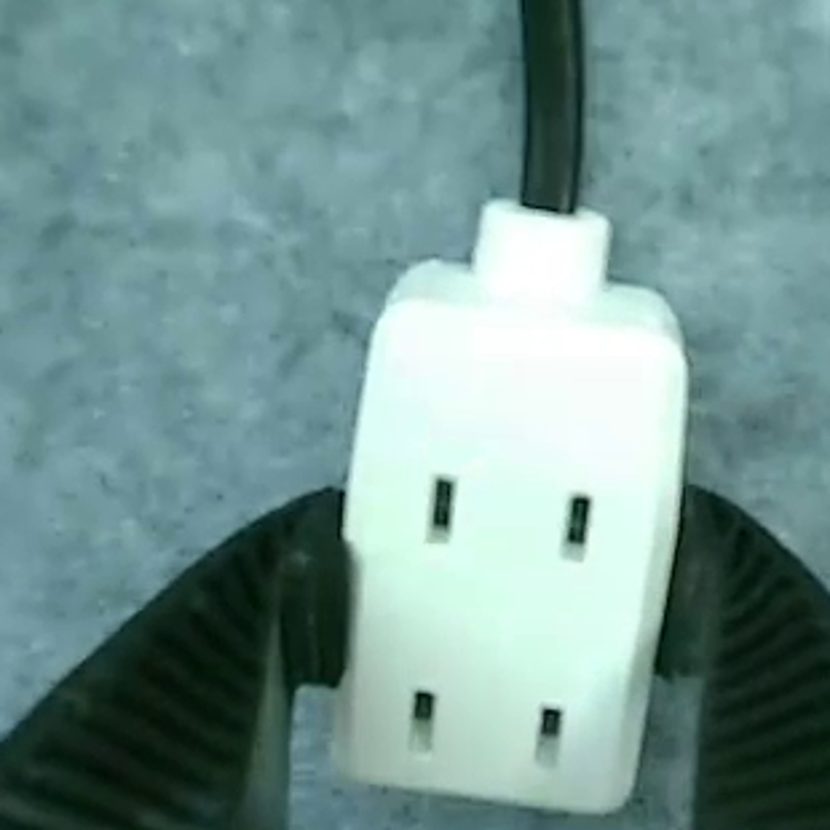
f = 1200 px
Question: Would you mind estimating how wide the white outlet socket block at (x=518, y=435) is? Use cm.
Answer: 3.0 cm

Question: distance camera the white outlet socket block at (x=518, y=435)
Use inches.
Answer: 4.2 in

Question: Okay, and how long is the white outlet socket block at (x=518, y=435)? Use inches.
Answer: 2.2 in

